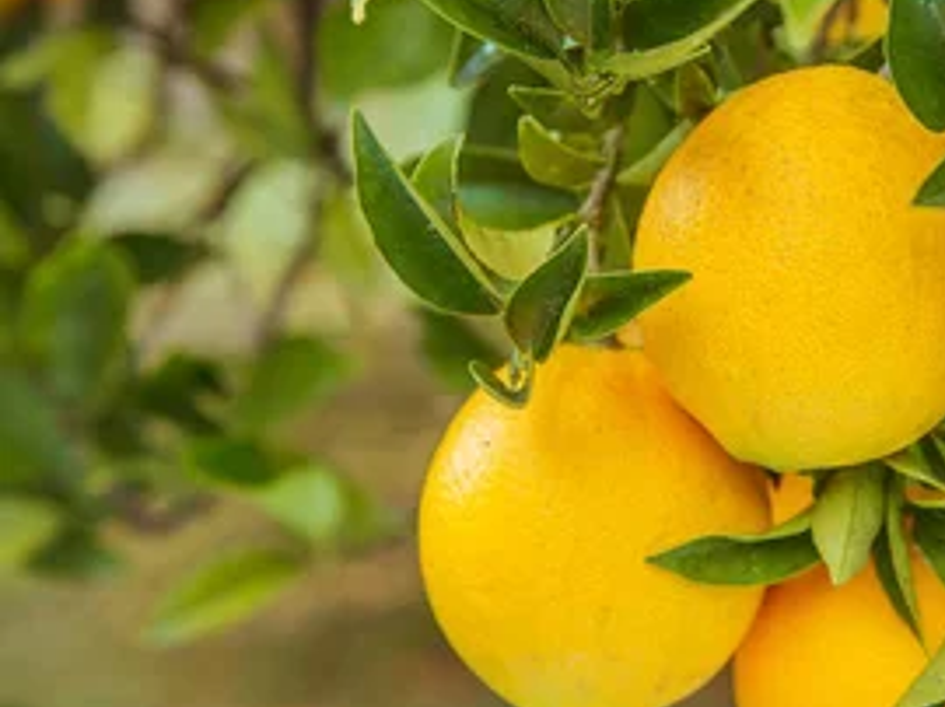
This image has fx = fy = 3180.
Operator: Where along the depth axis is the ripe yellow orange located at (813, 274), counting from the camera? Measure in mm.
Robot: Approximately 613 millimeters.
